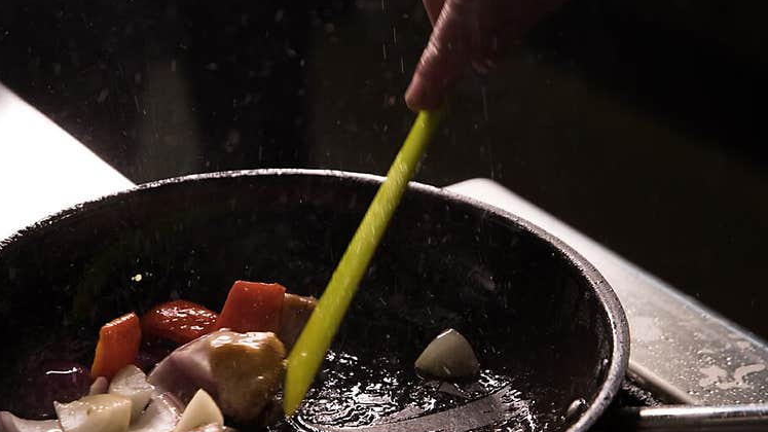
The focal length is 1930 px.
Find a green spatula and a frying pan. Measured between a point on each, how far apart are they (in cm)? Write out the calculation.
Green spatula: at (355, 263), depth: about 80.5 cm
Frying pan: at (298, 251), depth: about 88.8 cm
Gap across the image: about 2.5 cm
Depth gap = 88.8 - 80.5 = 8.3 cm
Straight-line distance = sqrt(gap across the image^2 + depth gap^2) = sqrt(2.5^2 + 8.3^2) = 8.7 cm
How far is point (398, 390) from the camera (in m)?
0.828
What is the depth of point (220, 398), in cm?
78.5
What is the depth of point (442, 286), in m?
0.872
